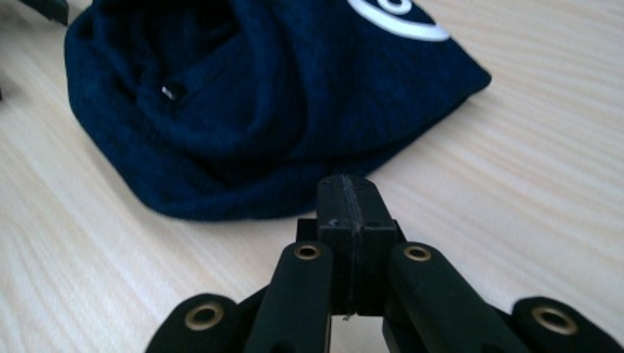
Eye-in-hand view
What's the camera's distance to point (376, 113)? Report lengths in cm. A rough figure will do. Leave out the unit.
15
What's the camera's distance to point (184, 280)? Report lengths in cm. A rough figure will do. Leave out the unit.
15
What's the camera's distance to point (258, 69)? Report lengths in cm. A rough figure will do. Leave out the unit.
13
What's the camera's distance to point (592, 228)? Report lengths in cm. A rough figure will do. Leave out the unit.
14
